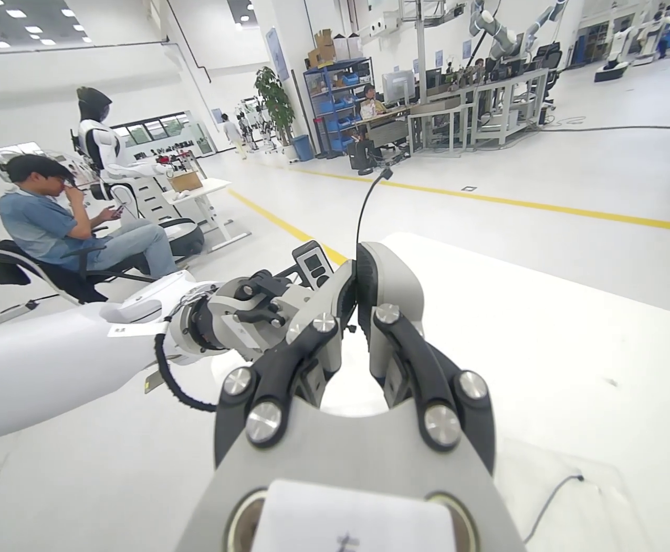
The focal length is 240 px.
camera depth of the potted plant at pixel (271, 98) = 4.53 m
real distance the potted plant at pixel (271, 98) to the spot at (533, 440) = 5.87 m
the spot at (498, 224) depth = 1.72 m
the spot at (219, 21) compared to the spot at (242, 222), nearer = the spot at (242, 222)
